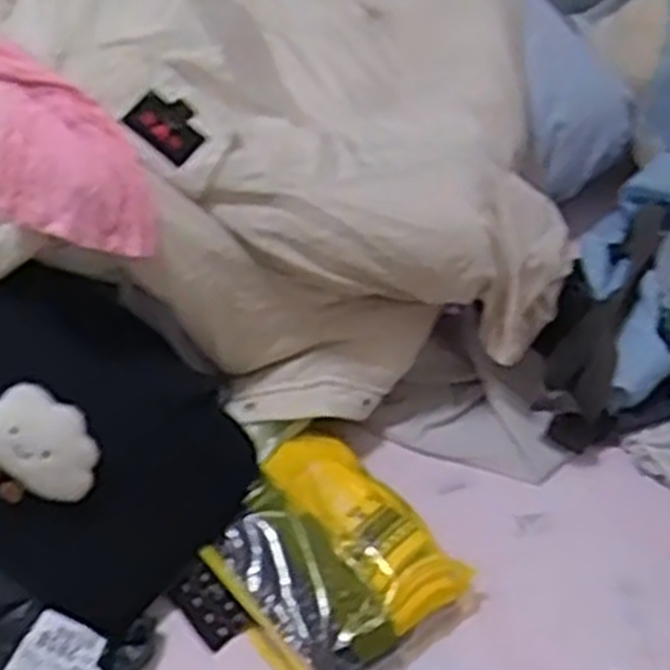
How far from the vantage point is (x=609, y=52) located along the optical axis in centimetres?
122.3

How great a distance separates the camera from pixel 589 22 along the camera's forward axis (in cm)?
127.5

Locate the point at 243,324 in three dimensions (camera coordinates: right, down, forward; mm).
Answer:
(-87, -8, 954)

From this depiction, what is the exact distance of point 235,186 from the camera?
3.003 ft

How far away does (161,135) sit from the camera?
2.976 ft

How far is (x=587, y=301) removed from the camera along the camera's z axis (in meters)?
1.072

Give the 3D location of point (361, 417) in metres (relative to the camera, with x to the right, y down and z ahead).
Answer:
(0.027, 0.086, 1.008)

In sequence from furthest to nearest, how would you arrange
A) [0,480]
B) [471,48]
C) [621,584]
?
[471,48]
[621,584]
[0,480]

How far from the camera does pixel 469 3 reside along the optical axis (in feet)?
3.596

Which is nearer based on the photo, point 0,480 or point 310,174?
point 0,480

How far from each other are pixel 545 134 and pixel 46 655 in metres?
0.791

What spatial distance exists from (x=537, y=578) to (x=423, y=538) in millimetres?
124

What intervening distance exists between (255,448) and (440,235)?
26.6cm

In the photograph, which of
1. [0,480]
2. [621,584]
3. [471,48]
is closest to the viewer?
[0,480]

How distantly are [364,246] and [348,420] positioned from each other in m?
0.194

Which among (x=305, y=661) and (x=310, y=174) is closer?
(x=305, y=661)

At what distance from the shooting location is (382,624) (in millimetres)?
840

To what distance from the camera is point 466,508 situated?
38.40 inches

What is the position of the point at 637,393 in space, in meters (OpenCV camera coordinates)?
(0.313, 0.060, 1.001)

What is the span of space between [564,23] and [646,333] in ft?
1.400

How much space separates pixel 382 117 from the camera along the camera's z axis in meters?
0.963

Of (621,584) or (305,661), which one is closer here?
(305,661)

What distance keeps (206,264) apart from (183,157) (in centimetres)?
9.8
